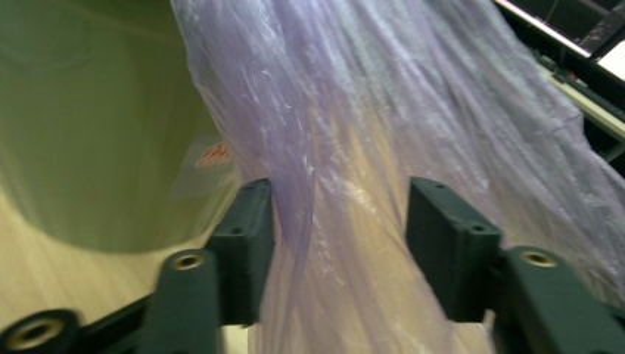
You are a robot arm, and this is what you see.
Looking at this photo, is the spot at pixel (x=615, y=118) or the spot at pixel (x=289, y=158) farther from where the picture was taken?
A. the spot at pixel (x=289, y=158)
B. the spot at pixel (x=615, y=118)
B. the spot at pixel (x=615, y=118)
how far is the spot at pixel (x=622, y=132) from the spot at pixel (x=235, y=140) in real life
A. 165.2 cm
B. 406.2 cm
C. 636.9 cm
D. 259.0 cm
A. 165.2 cm
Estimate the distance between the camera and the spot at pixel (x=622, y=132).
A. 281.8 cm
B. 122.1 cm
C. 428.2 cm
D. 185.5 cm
B. 122.1 cm
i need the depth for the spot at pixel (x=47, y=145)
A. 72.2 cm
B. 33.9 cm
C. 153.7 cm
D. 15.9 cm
D. 15.9 cm
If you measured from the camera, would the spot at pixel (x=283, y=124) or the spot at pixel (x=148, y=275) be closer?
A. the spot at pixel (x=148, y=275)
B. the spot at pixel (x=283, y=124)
B. the spot at pixel (x=283, y=124)
